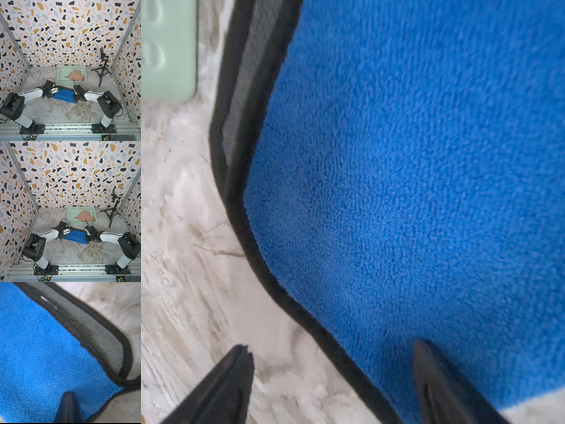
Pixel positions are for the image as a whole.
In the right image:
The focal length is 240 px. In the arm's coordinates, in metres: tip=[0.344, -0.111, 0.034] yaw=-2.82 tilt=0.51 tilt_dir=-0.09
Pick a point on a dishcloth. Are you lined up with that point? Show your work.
Dishcloth: at (456, 184)
Going straight down, the gripper lands at: (352, 320)
Error right in the image ≈ 0.036 m
Error up in the image ≈ 0.063 m
Image right, in the arm's axes = (cos(yaw), sin(yaw)) = (cos(-2.82), sin(-2.82)) = (-0.949, -0.316)
Image up, in the arm's axes = (-sin(yaw), cos(yaw)) = (0.316, -0.949)
Move = error right × image right + error up × image up = 0.036 × (-0.949, -0.316) + 0.063 × (0.316, -0.949) = (-0.014, -0.071) m
Target = tip + move = (0.344, -0.111) + (-0.014, -0.071) = (0.330, -0.182) m
Distance to move = √((-0.014)² + (-0.071)²) = 0.072 m
Lined up (within 0.02 m)? 0.072 ≥ 0.02, so no
